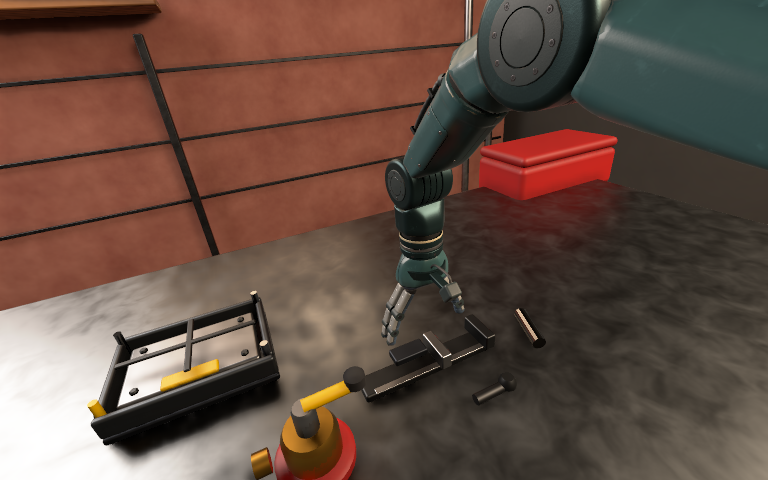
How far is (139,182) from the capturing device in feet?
7.42

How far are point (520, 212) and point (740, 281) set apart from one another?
0.48m

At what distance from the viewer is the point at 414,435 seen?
17.88 inches

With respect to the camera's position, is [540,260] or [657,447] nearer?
[657,447]

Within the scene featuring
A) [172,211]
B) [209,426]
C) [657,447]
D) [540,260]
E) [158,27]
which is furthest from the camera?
[172,211]

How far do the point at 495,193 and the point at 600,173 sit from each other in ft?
1.26

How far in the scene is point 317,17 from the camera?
2.31 metres

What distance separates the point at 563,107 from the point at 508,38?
318.0 centimetres

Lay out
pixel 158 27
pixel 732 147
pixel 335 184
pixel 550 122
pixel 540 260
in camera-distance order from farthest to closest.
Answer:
pixel 550 122, pixel 335 184, pixel 158 27, pixel 540 260, pixel 732 147

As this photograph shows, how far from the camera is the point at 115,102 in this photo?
2.06 metres

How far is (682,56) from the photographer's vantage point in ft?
0.52

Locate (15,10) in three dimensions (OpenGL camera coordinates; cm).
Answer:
(-167.3, 104.2, -158.5)

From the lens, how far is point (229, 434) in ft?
1.57

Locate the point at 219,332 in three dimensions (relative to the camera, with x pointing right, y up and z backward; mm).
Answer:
(-272, -153, -578)

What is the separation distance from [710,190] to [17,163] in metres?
4.07

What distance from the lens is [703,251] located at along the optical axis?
0.77 meters

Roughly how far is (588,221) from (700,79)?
890mm

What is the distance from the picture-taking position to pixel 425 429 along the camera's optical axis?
0.46 meters

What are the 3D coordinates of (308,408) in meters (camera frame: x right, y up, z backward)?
(-0.084, -0.188, -0.390)

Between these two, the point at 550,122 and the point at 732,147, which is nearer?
the point at 732,147

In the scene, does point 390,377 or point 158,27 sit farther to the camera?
point 158,27

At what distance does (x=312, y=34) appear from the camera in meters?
2.34

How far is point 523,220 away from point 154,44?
2.29 metres
